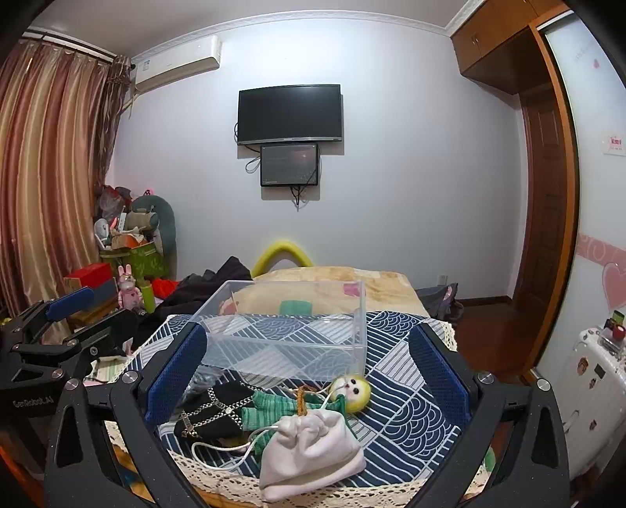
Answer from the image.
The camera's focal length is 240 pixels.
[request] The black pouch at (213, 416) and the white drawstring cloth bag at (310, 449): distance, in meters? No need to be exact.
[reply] roughly 0.11m
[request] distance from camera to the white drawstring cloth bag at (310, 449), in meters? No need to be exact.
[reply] Roughly 0.15m.
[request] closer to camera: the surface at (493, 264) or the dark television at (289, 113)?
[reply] That's the dark television at (289, 113).
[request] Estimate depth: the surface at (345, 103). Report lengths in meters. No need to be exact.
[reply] 1.44m, roughly.
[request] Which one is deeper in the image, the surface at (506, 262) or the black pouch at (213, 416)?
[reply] the surface at (506, 262)
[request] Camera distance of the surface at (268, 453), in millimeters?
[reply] The camera is 147mm from the surface at (268, 453).
